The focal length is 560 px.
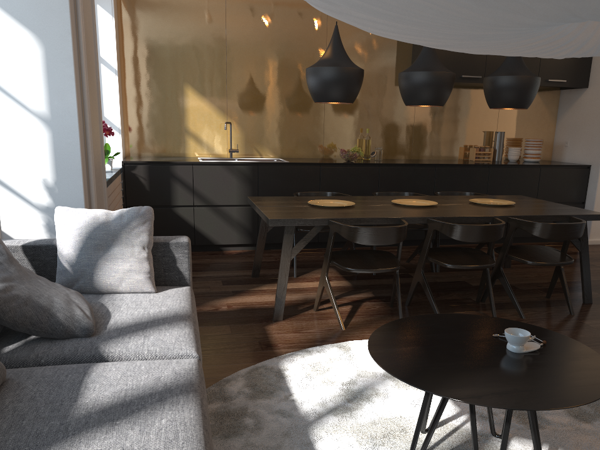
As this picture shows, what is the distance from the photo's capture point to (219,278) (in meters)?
4.61

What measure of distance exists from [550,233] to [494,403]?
235cm

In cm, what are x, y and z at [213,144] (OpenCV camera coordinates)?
(-93, -87, 606)

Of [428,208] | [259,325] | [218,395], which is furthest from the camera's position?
[428,208]

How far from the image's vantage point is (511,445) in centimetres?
219

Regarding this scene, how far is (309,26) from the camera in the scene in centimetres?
607

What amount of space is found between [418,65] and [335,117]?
2.30 metres

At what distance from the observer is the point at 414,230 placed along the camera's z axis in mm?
4767

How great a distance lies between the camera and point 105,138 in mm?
5376

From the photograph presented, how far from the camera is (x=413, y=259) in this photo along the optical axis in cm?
542

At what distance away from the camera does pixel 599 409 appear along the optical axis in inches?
99.0

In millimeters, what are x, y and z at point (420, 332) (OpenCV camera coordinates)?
(475, 427, 2168)

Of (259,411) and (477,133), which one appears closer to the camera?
(259,411)

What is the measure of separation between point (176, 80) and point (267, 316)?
3.20 metres

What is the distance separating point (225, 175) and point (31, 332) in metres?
3.52

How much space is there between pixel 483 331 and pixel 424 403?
1.30 ft

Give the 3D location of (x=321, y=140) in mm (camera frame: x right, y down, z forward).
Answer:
(240, -938, 6313)

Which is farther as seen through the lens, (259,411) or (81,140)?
(81,140)

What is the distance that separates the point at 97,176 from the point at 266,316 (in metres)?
1.46

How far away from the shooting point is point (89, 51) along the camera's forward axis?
3.63 meters

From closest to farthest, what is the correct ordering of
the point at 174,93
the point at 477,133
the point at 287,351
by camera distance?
the point at 287,351 → the point at 174,93 → the point at 477,133

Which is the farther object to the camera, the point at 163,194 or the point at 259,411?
the point at 163,194

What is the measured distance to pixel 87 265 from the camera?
2.66 metres
